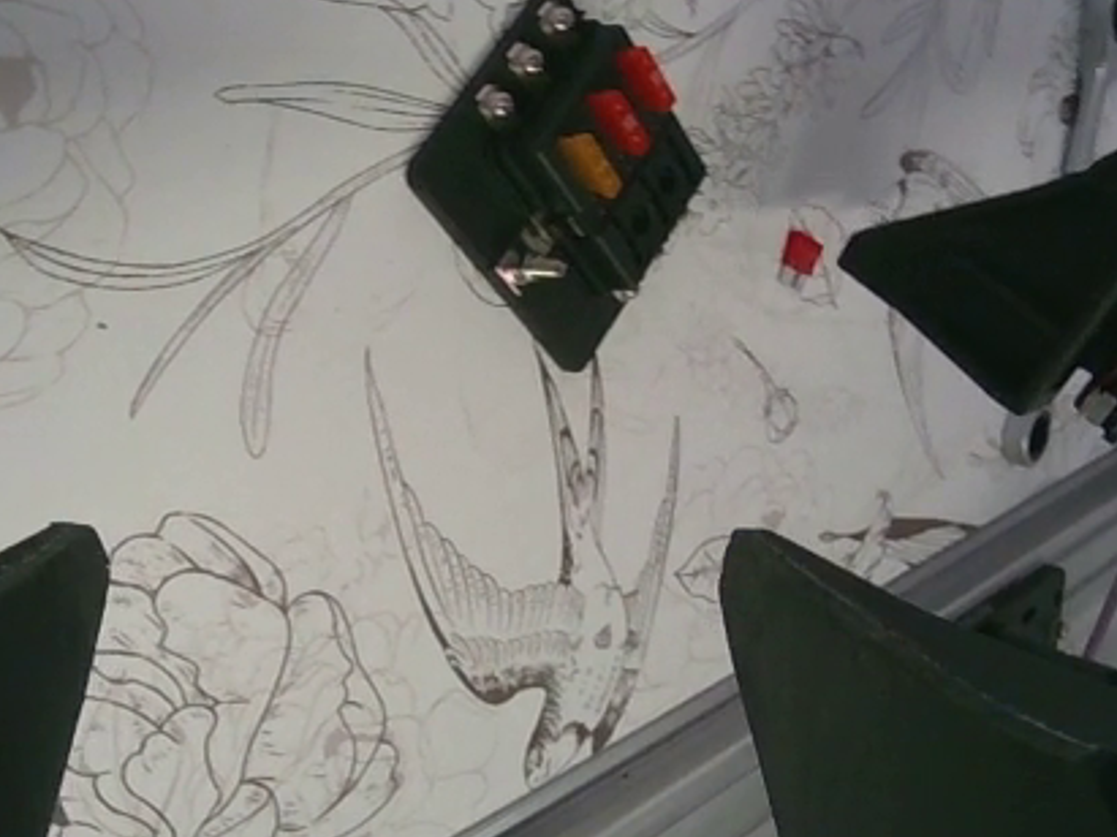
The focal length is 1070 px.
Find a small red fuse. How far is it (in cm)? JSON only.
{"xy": [642, 74], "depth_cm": 27.4}
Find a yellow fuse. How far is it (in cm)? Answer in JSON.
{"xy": [580, 150], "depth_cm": 26.6}
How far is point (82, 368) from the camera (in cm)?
22.6
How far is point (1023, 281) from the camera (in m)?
0.292
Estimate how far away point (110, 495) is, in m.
0.236
